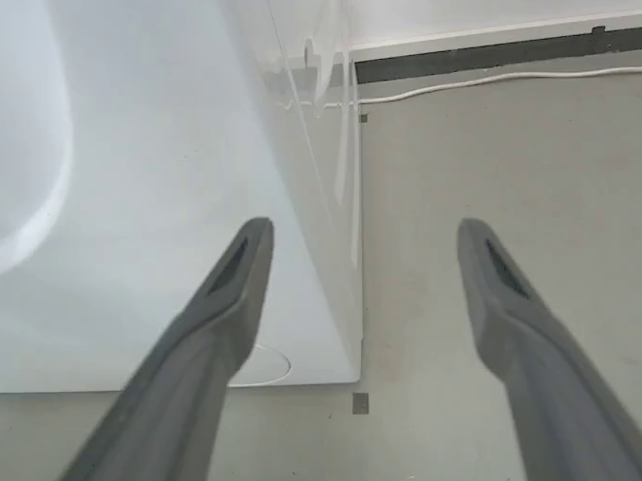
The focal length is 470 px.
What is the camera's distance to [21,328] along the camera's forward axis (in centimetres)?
39.3

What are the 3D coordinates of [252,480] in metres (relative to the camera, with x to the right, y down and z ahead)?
(-0.064, 0.225, 0.457)

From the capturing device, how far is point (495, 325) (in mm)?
85

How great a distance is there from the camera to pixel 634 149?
586 millimetres

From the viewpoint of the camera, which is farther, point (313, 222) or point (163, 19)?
point (313, 222)

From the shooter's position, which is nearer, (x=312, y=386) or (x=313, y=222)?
(x=313, y=222)

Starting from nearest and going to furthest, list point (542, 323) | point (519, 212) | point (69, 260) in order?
point (542, 323) → point (69, 260) → point (519, 212)

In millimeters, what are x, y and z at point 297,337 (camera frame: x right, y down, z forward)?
(-18, 76, 380)

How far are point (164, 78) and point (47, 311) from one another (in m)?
0.25

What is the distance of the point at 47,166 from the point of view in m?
0.26

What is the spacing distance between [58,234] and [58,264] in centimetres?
3.4

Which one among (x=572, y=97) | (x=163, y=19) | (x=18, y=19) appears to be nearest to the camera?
(x=163, y=19)

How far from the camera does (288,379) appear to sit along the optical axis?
45.3 cm

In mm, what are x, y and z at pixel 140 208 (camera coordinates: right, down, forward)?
(-98, -18, 258)

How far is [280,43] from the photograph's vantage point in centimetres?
23.3

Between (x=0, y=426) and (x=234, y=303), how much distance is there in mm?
599

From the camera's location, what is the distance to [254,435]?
481 mm

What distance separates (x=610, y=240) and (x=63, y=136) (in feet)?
1.79

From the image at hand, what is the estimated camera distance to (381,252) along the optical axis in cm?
58.2

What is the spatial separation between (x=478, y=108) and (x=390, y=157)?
0.17 metres

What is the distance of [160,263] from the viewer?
301 mm

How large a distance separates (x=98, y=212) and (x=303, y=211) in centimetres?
11.3

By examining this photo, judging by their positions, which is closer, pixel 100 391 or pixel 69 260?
pixel 69 260
